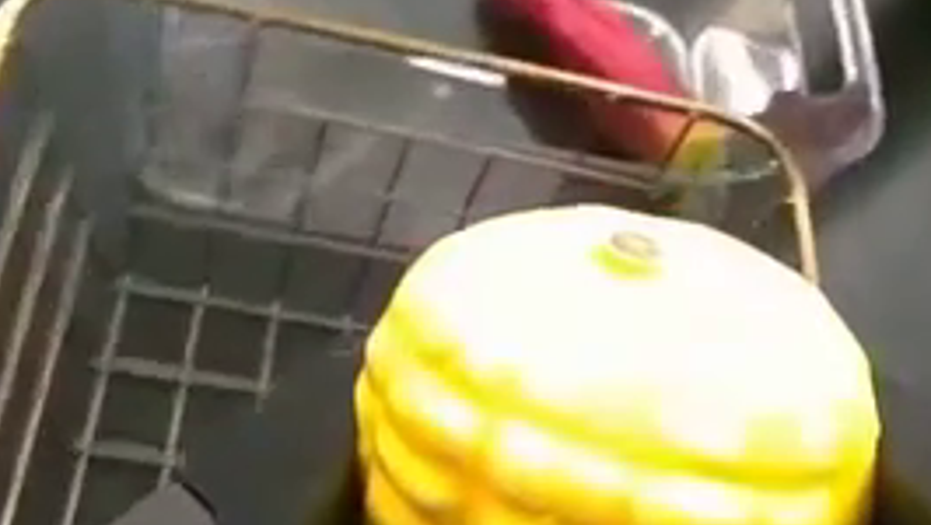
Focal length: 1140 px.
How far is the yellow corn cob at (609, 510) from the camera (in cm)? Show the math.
Real size ≈ 3.6 cm
Endpoints: (365, 510), (869, 510)
Size in the image = 869 - 365 = 504 px
Depth = focal length · real size / size in the image = 1140 · 3.6 / 504 = 8.1 cm
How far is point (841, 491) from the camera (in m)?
0.078
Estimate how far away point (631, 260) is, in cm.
8.8
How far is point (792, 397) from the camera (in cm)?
7.9
